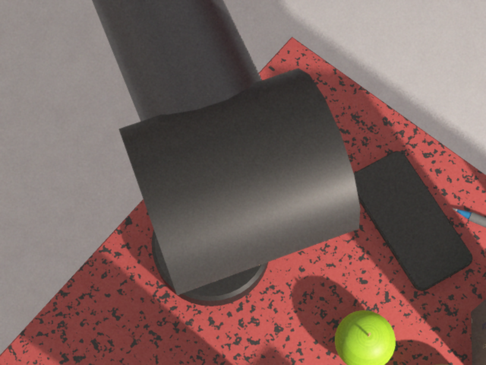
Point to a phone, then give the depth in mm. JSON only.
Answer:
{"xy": [411, 221], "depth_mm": 975}

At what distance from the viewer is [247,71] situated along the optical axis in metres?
0.49

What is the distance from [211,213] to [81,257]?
1.50 m

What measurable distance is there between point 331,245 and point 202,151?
1.801ft

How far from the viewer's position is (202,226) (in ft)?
1.45

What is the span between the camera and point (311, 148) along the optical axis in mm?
447

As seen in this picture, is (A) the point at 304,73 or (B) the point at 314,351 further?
(B) the point at 314,351

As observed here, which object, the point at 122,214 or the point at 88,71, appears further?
the point at 88,71

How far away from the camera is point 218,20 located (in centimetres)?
50.3

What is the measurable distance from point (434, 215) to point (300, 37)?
1.18m

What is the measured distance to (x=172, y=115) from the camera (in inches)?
18.66

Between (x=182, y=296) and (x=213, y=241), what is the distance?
0.50 m

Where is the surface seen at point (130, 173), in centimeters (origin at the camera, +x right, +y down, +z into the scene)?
(-25.6, -2.0, 196.8)

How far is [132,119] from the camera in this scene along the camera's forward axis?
201.5 centimetres

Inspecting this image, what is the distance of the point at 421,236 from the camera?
3.180 feet

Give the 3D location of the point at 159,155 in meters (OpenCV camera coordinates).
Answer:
(-0.043, -0.014, 0.446)

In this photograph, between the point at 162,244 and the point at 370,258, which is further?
the point at 370,258

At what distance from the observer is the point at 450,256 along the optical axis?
961 mm
